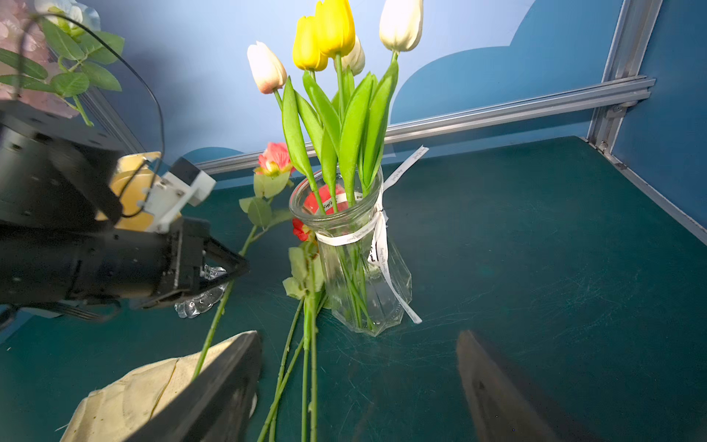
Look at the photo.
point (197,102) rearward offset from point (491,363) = 57 cm
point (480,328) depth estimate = 29 cm
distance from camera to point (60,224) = 18 cm
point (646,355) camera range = 24 cm
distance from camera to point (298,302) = 39 cm
